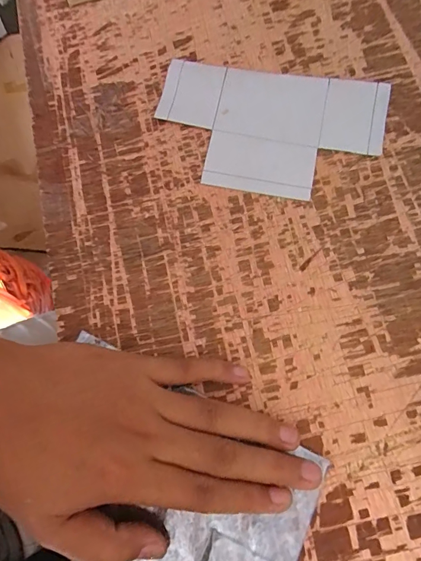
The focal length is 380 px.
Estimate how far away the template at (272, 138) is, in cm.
28.7
